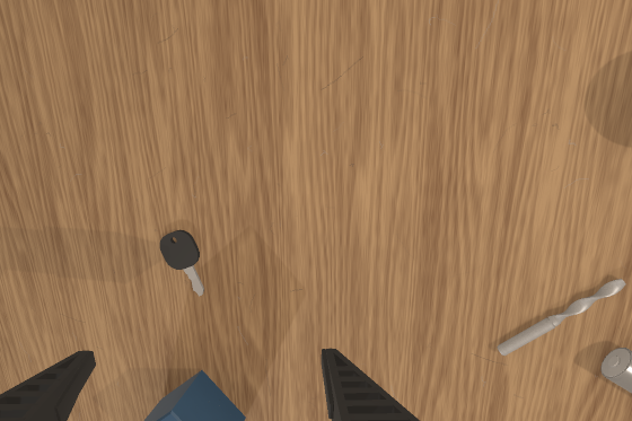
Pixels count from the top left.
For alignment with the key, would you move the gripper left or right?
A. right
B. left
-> B
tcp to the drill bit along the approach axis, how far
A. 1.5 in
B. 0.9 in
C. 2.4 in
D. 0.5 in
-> C
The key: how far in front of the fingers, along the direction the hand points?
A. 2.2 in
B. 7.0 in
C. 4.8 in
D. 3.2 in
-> C
